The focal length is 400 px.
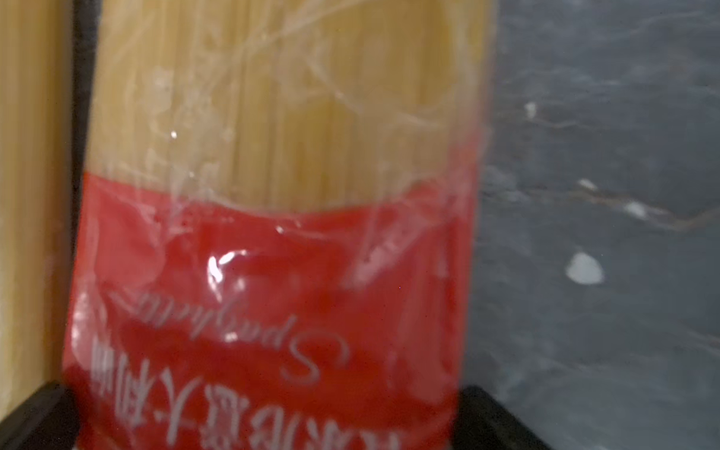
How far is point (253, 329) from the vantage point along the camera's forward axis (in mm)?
68

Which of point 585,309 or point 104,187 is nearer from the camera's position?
point 104,187

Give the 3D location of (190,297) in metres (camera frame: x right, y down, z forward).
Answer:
(-0.030, 0.012, 0.067)

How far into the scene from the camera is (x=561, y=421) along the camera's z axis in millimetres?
115

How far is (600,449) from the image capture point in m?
0.117

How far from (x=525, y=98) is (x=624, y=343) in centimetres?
5.8

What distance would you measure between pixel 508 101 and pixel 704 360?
0.232 ft

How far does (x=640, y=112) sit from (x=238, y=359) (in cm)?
10.3

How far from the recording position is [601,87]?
0.105 metres

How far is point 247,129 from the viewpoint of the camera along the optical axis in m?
0.064

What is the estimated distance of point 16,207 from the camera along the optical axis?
7.3 centimetres

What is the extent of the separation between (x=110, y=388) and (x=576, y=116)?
11.5 cm

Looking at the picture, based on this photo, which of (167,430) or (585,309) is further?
(585,309)

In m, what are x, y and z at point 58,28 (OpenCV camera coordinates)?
(-0.068, -0.042, 0.074)

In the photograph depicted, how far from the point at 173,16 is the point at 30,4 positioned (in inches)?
1.56

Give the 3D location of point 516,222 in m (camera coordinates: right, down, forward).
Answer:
(0.035, -0.001, 0.107)

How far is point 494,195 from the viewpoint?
0.346ft

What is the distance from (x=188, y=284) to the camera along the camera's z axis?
0.220 feet

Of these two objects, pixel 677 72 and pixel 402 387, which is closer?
pixel 402 387

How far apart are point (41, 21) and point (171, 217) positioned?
2.15 inches

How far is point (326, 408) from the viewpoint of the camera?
0.072 metres
